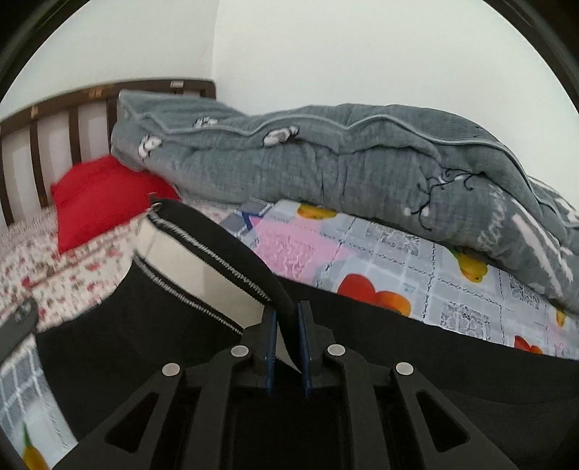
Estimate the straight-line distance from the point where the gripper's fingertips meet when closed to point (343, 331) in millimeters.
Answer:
69

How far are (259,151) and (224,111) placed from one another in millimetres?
318

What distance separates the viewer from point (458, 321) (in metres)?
0.181

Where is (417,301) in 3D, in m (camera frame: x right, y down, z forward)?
(0.143, 0.055, 0.209)

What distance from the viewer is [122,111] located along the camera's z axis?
38.0 cm

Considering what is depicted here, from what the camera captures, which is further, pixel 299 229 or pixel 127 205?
pixel 127 205

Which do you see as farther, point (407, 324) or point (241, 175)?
point (241, 175)

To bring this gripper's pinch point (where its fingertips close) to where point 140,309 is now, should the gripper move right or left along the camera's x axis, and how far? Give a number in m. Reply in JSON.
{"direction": "left", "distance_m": 0.136}

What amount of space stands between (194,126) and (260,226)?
325mm

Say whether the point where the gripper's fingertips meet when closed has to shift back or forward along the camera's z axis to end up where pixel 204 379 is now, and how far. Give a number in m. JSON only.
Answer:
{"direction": "back", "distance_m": 0.066}

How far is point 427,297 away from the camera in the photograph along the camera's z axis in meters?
0.210

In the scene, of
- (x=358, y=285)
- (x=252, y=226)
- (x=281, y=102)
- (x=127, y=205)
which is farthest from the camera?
(x=281, y=102)

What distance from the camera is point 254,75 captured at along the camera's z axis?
1.953ft

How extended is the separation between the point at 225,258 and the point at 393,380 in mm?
87

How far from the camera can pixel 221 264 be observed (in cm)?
10.1

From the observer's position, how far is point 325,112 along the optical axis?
342mm

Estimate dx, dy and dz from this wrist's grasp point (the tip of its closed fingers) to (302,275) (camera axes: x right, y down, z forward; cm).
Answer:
(1.8, -0.8, 11.0)

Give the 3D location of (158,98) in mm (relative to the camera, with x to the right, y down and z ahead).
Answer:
(-325, -391, 400)

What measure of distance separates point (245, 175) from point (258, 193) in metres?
0.040

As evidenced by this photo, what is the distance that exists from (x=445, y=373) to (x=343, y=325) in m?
0.104

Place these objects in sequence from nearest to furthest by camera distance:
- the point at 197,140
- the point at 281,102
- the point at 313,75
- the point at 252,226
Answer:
the point at 252,226 < the point at 197,140 < the point at 313,75 < the point at 281,102

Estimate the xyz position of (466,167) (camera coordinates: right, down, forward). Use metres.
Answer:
(0.277, -0.129, 0.240)

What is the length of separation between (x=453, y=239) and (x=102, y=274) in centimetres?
47.1

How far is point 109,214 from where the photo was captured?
0.311m

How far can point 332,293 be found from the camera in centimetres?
20.6

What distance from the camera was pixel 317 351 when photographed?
76mm
